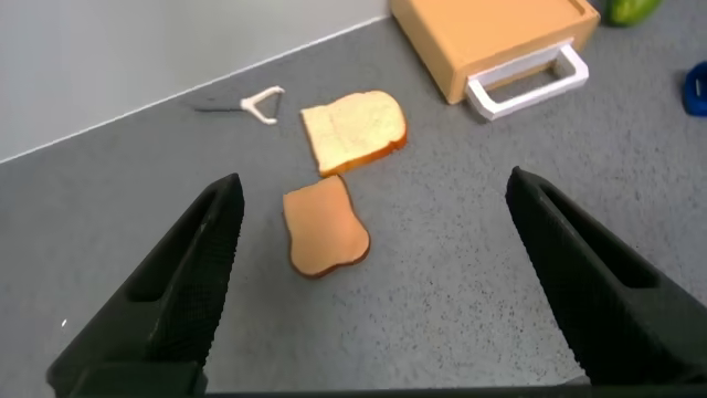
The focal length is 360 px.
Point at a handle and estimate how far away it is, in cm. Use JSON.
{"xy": [570, 66], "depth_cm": 45.9}
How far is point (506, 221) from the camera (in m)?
0.431
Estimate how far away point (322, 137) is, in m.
0.485
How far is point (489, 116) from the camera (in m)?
0.453
